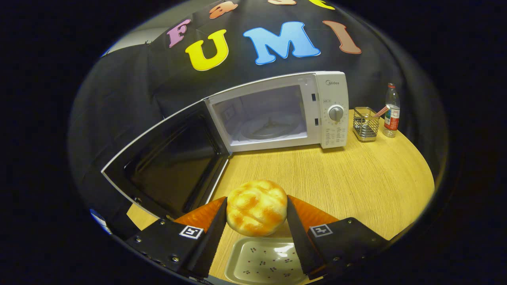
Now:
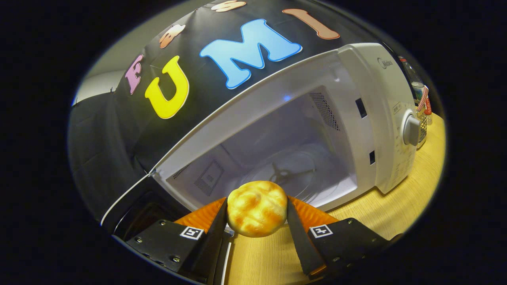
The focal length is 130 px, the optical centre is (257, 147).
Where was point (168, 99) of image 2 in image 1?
[207, 57]
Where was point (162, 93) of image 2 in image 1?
[203, 52]
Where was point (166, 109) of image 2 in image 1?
[202, 64]
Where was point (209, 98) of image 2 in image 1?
[240, 66]
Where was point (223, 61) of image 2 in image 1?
[259, 44]
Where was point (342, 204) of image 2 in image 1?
[298, 144]
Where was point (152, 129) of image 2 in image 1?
[182, 76]
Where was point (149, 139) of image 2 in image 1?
[177, 85]
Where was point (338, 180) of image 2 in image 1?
[300, 132]
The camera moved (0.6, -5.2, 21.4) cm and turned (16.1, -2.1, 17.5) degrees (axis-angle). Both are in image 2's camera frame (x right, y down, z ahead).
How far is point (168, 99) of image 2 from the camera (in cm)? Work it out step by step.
In image 1: (207, 57)
Lens distortion: too large to triangulate
Depth ≈ 47.0 cm
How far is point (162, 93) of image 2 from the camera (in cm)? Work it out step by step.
In image 1: (203, 52)
Lens distortion: too large to triangulate
Depth ≈ 45.9 cm
